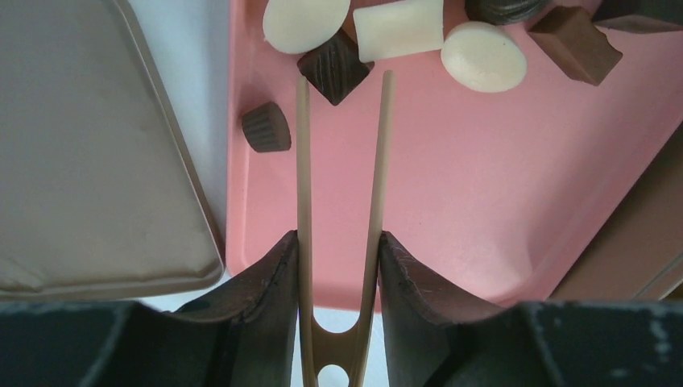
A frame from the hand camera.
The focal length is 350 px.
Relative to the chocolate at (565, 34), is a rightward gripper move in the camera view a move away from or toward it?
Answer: Toward
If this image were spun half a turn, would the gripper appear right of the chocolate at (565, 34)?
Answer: Yes
